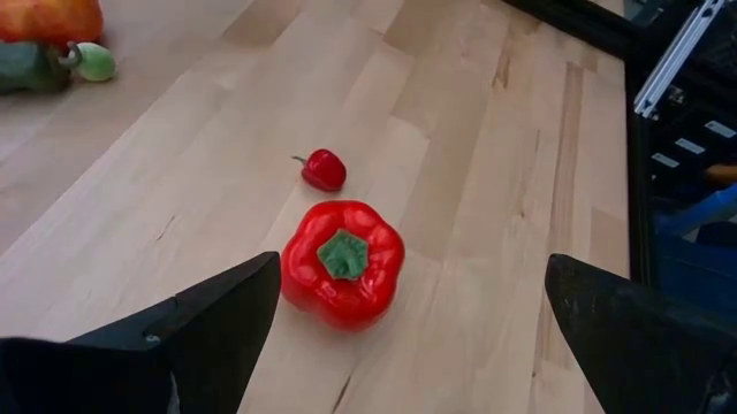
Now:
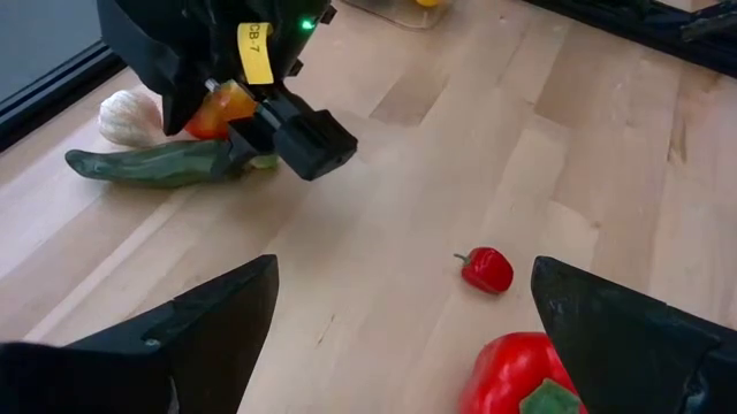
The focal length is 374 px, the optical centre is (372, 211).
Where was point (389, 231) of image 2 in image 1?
[235, 141]
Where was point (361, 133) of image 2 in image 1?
[210, 52]
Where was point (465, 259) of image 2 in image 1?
[304, 161]
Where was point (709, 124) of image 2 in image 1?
[528, 59]
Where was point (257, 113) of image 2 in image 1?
moved
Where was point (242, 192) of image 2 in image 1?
[73, 104]
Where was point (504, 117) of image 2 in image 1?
[354, 44]
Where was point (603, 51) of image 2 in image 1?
out of view
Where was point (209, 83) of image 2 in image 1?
moved
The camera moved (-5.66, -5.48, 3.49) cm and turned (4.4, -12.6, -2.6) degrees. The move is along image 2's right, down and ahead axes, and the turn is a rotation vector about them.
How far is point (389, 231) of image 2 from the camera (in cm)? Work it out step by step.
In image 1: (235, 141)
Lens distortion: small
Corrected for the turn = (235, 141) rotated by (-4.4, 12.6, 2.6) degrees = (326, 169)
Disparity in x = 326 − 389 = -63 px
Pixels from centre = 326 − 372 = -46 px
Depth = (focal length × move right − pixels from centre × move ahead) ÷ disparity = (374 × (-5.66) − (-46) × 3.49) ÷ (-63) = (-2116.84 − (-160.54)) ÷ (-63) = -1956.3 ÷ (-63) = 31.1 cm
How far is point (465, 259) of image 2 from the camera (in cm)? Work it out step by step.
In image 1: (304, 161)
Lens distortion: small
Corrected for the turn = (304, 161) rotated by (-4.4, 12.6, 2.6) degrees = (389, 190)
Disparity in x = 389 − 465 = -76 px
Pixels from centre = 389 − 372 = 17 px
Depth = (focal length × move right − pixels from centre × move ahead) ÷ disparity = (374 × (-5.66) − 17 × 3.49) ÷ (-76) = (-2116.84 − 59.33) ÷ (-76) = -2176.17 ÷ (-76) = 28.6 cm
